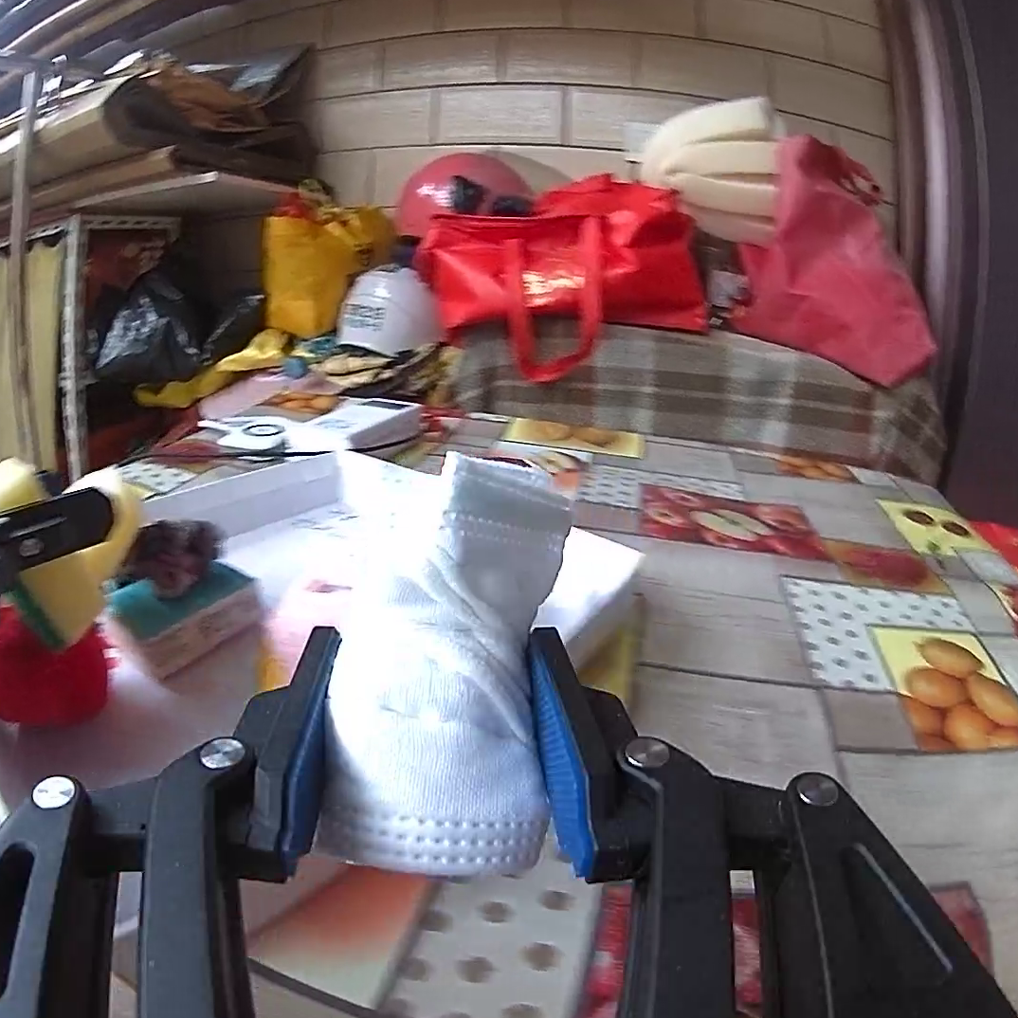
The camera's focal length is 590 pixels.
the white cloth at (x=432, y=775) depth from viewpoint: 8.6 centimeters.
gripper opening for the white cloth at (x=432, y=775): 3.5 centimeters.
